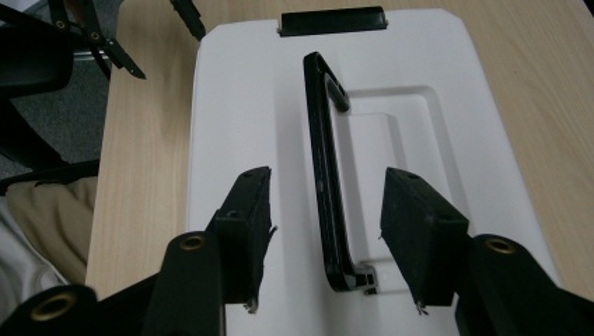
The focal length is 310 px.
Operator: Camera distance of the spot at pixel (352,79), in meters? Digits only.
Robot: 0.185
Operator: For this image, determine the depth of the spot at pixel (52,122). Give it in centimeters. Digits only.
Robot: 111.0
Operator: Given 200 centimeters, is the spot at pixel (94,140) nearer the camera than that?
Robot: Yes.
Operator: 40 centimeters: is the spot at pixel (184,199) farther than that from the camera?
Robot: No.
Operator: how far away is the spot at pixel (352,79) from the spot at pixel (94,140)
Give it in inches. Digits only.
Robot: 46.1
